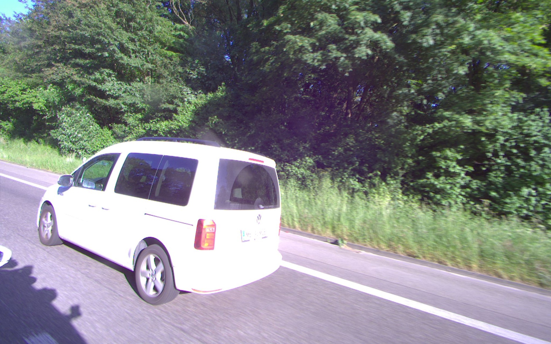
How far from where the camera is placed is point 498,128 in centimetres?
835

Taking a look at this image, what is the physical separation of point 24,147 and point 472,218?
37721 mm

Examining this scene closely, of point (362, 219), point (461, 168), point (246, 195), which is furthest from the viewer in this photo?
point (461, 168)

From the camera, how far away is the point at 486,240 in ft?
21.9

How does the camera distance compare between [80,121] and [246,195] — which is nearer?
[246,195]

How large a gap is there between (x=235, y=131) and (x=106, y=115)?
13892 mm

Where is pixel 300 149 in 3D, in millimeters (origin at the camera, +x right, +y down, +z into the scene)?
(1077, -1351, 13140)

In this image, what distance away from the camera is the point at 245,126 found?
48.0 feet

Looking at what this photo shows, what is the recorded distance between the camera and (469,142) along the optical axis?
9.49m

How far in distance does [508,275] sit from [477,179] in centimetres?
453

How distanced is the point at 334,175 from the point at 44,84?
2747 cm

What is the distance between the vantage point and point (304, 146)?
42.4 feet

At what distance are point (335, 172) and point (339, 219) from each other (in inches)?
165

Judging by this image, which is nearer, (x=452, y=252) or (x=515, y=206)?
(x=452, y=252)

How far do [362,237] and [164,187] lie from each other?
595 cm

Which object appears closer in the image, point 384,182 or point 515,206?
point 515,206

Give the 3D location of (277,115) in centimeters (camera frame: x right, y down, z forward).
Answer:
(4, -300, 1366)

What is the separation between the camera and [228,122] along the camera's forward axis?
49.8 feet

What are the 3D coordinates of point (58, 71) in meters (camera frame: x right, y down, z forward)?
(-15.68, -7.47, 20.31)

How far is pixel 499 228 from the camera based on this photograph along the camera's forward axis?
793 centimetres

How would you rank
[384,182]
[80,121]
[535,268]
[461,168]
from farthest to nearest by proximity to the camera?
[80,121]
[384,182]
[461,168]
[535,268]

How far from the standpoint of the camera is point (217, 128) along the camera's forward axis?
1394 cm

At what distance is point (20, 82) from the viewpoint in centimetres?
2341
